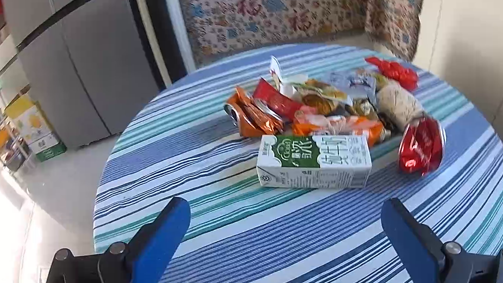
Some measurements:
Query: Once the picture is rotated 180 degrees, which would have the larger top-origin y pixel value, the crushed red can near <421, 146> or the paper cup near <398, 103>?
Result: the paper cup
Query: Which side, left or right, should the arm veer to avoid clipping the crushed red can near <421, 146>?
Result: left
